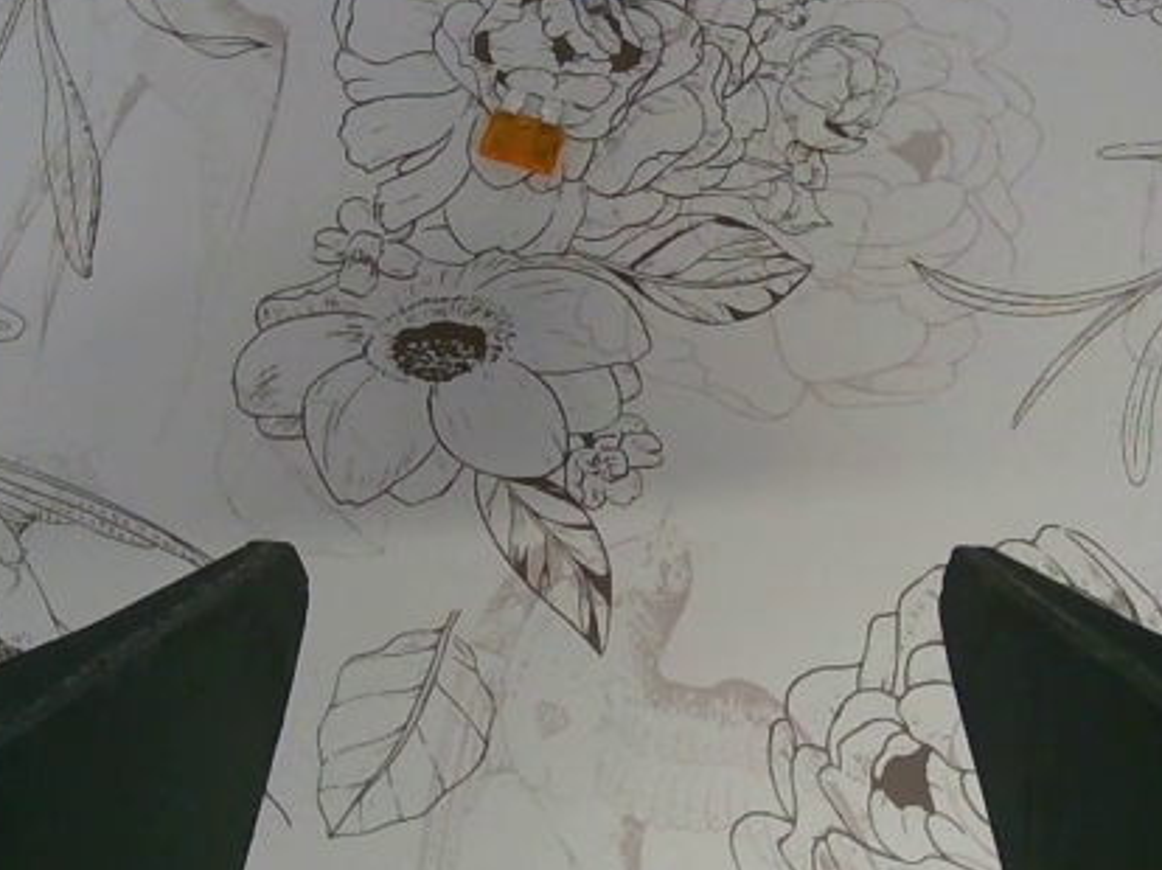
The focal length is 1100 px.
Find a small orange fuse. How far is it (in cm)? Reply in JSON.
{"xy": [523, 141], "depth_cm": 27.1}
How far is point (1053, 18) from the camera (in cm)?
27.6
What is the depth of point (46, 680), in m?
0.10
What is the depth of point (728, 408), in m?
0.27
